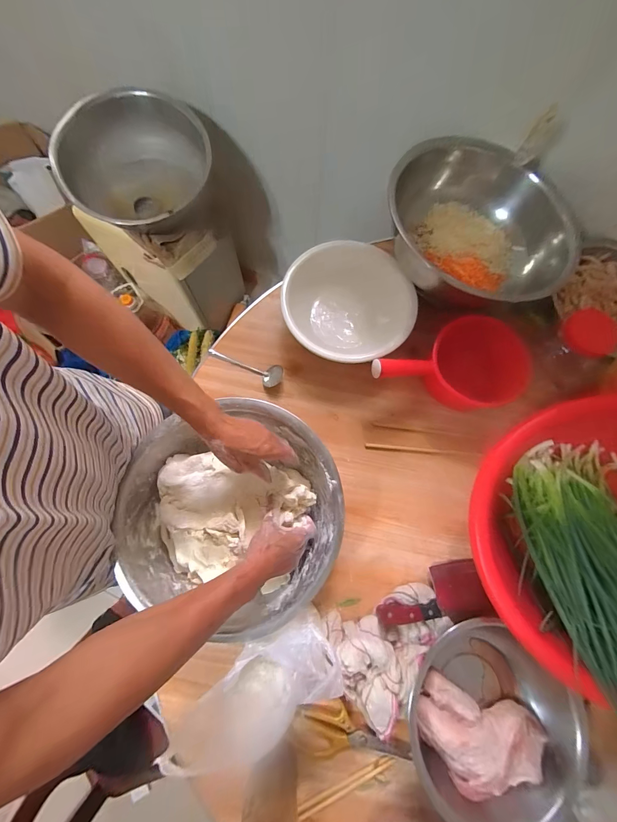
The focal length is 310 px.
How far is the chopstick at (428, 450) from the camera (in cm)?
64.6
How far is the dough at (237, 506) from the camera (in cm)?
55.0
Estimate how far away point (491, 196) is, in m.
0.579
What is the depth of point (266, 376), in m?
0.658
